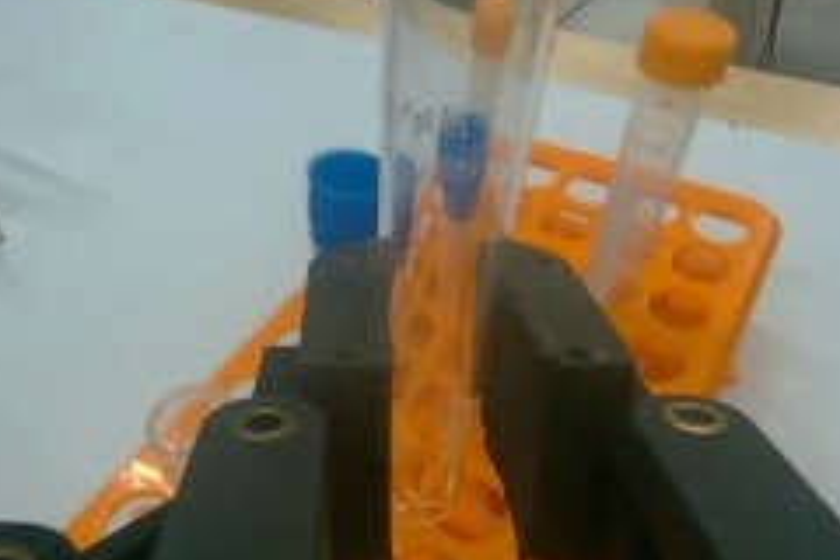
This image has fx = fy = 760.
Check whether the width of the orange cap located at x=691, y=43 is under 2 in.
Yes
